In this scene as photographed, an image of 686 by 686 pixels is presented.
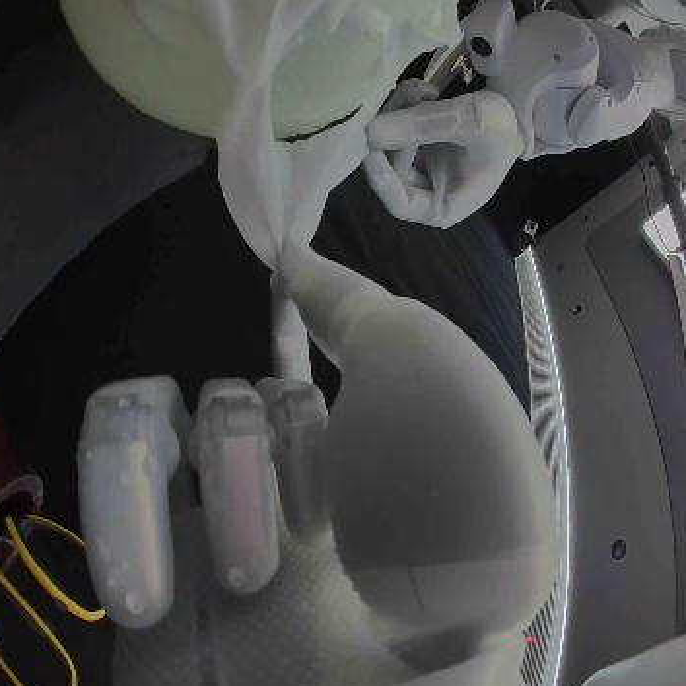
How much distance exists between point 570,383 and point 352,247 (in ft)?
4.999

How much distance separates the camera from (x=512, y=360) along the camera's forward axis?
1.401m

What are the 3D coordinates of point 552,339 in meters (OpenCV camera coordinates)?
(1.506, -0.036, 1.536)

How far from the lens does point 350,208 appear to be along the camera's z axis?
0.882m

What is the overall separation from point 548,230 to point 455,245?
1685mm

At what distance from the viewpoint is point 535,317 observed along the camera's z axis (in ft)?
5.757

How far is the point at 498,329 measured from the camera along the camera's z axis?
139.4 centimetres

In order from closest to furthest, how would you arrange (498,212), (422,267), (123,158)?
(123,158) < (422,267) < (498,212)

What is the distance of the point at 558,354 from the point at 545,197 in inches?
55.10

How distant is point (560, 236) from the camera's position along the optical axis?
1916mm

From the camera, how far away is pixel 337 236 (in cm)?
79.7

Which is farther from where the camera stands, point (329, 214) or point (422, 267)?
point (422, 267)

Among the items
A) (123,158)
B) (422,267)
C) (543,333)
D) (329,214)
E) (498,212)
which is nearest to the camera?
(123,158)

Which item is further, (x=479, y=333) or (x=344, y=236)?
(x=479, y=333)

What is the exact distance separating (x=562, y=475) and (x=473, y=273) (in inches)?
41.07

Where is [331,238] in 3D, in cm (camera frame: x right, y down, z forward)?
(-3.5, -25.7, 78.0)

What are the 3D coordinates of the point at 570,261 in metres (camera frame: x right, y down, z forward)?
(1.913, -0.569, 1.691)

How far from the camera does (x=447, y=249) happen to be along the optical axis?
127.2cm

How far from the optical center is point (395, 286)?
2.941 ft

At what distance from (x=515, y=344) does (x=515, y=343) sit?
0.061 ft

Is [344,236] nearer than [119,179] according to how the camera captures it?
No

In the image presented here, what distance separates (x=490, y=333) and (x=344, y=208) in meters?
0.965

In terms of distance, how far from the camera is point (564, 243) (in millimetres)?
1832
